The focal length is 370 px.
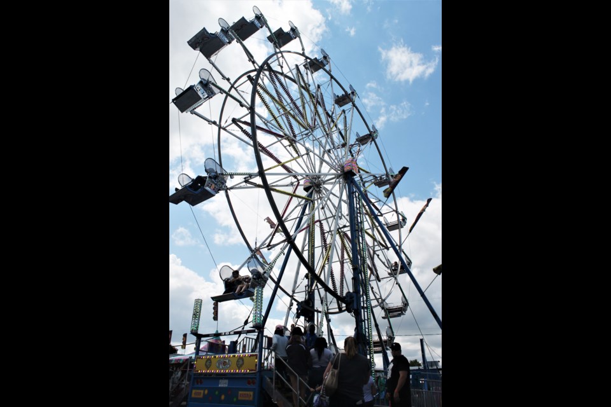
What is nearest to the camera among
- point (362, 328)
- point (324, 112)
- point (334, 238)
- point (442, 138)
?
point (442, 138)

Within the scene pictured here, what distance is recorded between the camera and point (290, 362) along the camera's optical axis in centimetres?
534

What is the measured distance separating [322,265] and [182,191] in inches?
237

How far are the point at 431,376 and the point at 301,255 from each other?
3451mm

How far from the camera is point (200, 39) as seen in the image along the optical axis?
12.0 metres

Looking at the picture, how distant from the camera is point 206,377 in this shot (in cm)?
681

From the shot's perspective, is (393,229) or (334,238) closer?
(334,238)

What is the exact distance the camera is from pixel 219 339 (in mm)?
10094

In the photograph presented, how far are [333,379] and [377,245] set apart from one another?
12.4 meters

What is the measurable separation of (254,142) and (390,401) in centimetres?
581

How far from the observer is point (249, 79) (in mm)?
12328

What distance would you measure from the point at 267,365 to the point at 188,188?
211 inches

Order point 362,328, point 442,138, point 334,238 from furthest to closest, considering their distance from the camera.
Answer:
1. point 334,238
2. point 362,328
3. point 442,138

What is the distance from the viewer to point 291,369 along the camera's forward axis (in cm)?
531

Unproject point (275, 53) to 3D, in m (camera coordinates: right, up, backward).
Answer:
(-0.89, 4.42, -10.94)

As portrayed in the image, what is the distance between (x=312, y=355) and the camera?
5188 mm

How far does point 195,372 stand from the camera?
23.0 feet

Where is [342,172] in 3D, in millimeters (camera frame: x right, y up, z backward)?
(1316, 1114, -13125)

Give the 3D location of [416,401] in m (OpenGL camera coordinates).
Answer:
(1.92, -3.42, -6.41)

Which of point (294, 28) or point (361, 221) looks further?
point (294, 28)

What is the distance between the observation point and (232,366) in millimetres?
6602

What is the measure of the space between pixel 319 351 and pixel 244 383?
6.51 feet

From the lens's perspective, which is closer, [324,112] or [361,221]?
[361,221]
